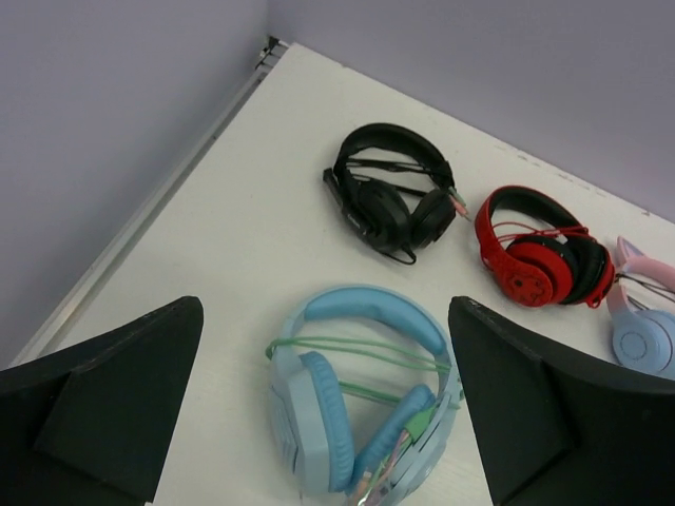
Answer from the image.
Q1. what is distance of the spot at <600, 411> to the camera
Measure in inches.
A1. 2.4

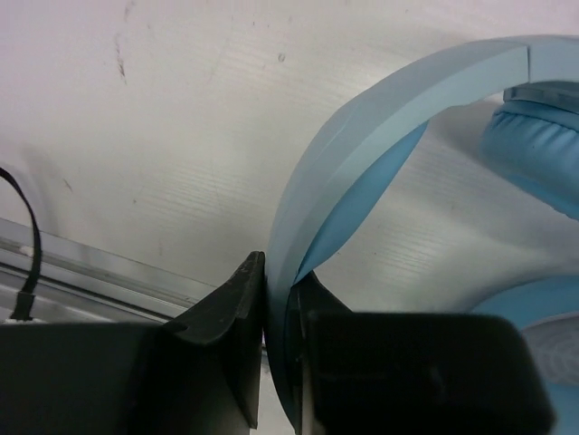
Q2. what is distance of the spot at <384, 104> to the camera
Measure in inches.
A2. 3.8

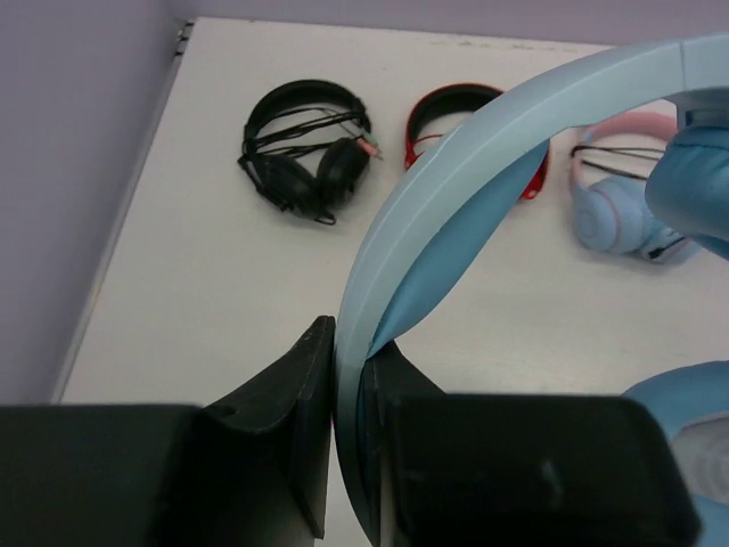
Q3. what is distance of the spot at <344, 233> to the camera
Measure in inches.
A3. 22.0

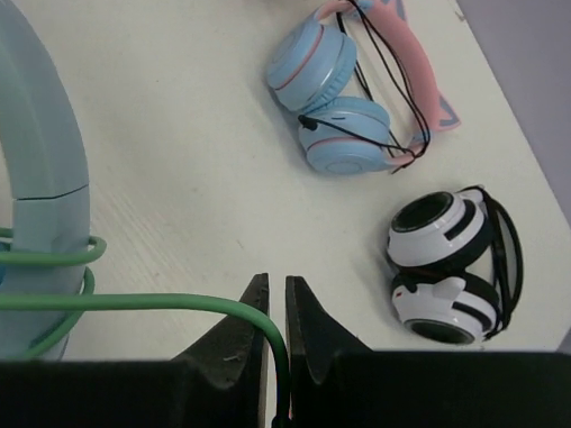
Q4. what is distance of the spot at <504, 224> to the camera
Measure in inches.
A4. 20.6

